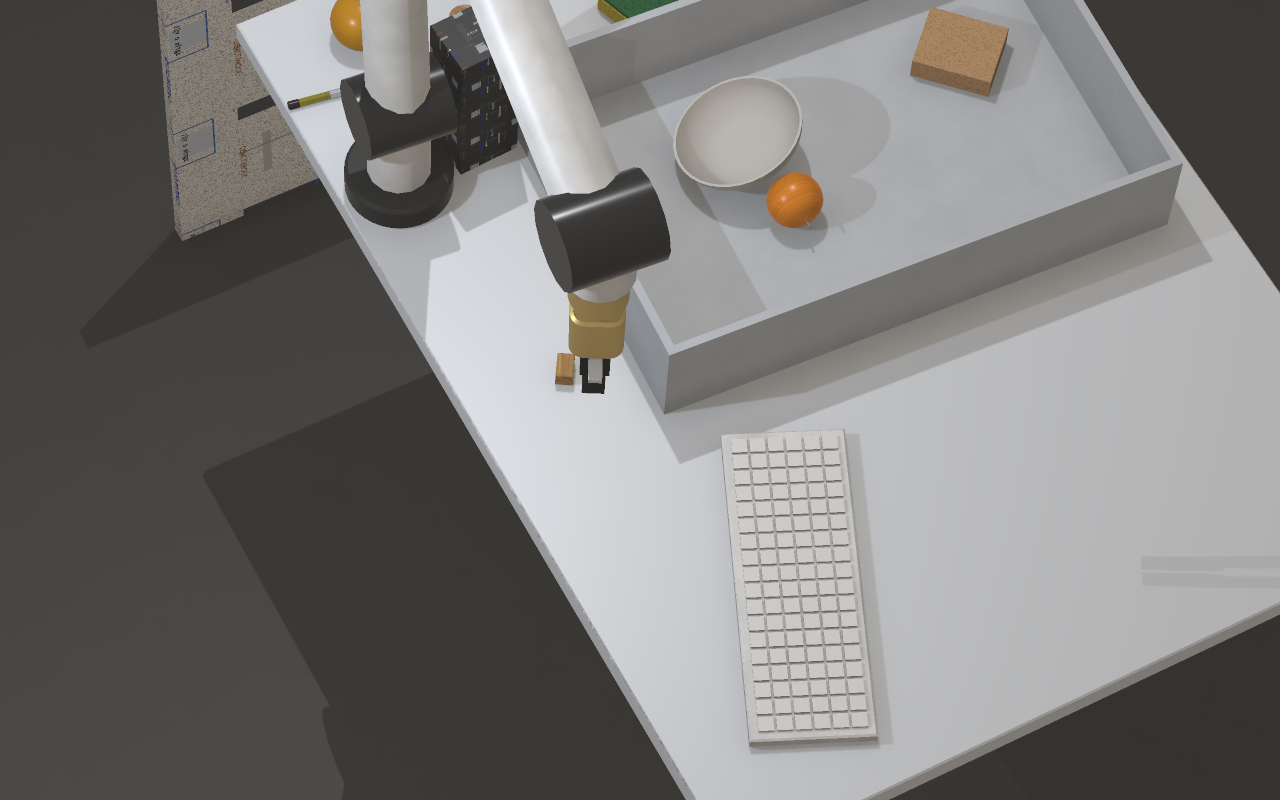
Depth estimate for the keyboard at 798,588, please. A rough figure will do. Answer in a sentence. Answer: The distance from the camera to the keyboard at 798,588 is 16 ft.
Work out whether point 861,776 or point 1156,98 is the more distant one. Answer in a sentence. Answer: From the camera's viewpoint, the farther of point 861,776 and point 1156,98 is point 1156,98.
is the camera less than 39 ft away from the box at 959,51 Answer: yes
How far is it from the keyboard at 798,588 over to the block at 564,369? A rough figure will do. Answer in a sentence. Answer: The straight-line distance between the keyboard at 798,588 and the block at 564,369 is 1 ft.
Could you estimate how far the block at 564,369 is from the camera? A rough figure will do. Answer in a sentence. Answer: The block at 564,369 sits 16 ft from the camera.
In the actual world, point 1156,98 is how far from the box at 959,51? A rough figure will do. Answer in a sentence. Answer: The straight-line distance between point 1156,98 and the box at 959,51 is 3 ft.
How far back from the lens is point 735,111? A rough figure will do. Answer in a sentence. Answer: Along the camera's viewing axis, point 735,111 is 17 ft out.
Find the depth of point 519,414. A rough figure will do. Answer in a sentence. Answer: The distance from the camera to point 519,414 comes out to 16 ft.
